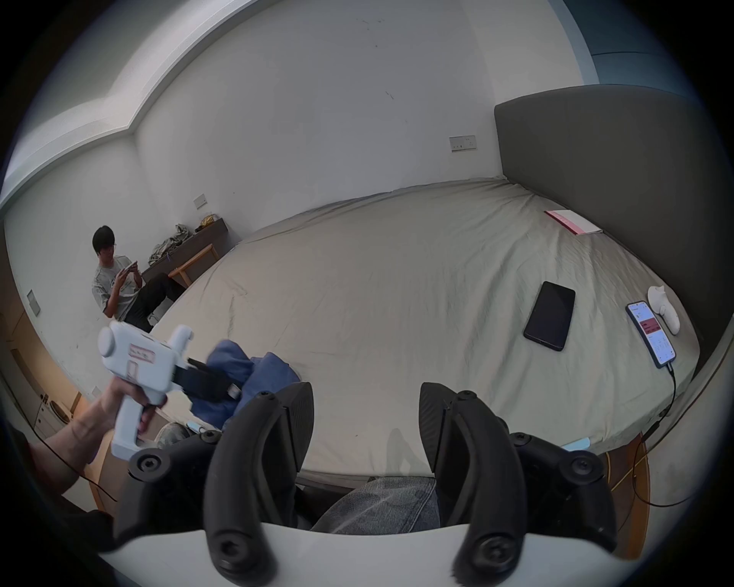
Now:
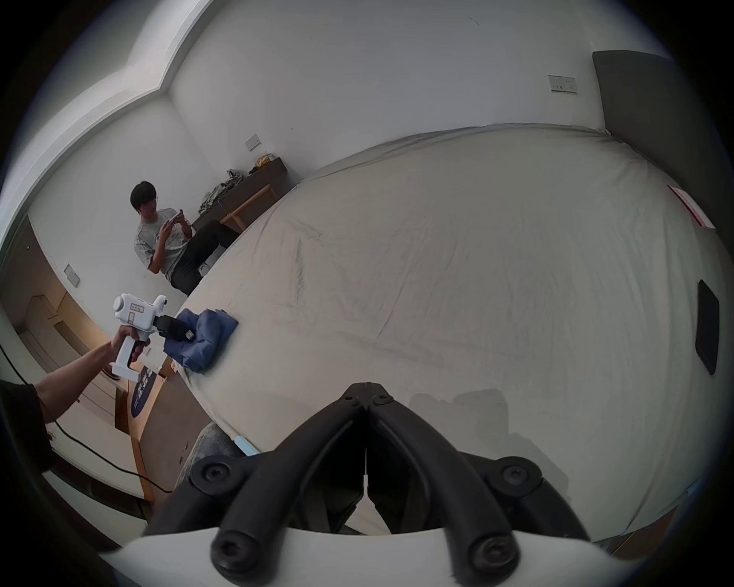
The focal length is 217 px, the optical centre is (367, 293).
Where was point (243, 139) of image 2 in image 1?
[192, 197]
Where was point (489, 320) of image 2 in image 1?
[329, 338]
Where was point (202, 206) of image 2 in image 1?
[151, 257]
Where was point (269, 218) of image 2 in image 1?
[211, 276]
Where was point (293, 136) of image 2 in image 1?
[234, 200]
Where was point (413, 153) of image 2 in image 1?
[325, 222]
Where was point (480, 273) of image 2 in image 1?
[332, 313]
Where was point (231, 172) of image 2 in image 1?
[179, 227]
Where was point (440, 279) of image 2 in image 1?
[309, 319]
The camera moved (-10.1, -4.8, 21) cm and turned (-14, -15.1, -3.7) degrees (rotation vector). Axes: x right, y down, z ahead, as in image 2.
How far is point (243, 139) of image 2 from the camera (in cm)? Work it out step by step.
In image 1: (192, 197)
Lens distortion: too large to triangulate
Estimated depth ≈ 135.0 cm
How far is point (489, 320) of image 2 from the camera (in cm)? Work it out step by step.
In image 1: (329, 338)
Lens distortion: too large to triangulate
Estimated depth ≈ 21.9 cm
